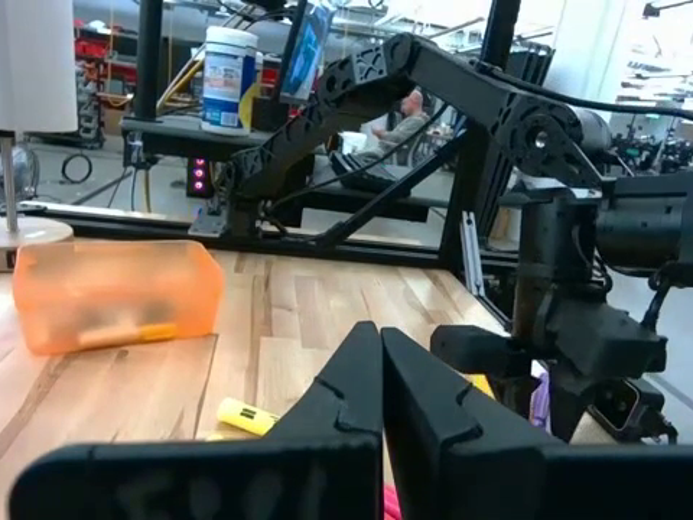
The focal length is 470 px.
The real-world distance between point [182, 91] and point [400, 315] is approximately 84.5cm.
Seen from the camera, point [295, 325] lies at a depth of 52.4cm.
Of point [182, 91] and point [208, 51], the more distant from the viewpoint is point [182, 91].
Between point [400, 315] and point [631, 223], the lens is nearest to point [631, 223].
From the lens, point [225, 227] is about 75.2cm away.
The Euclidean distance from point [225, 227] to point [631, 223] measures 58.5cm.
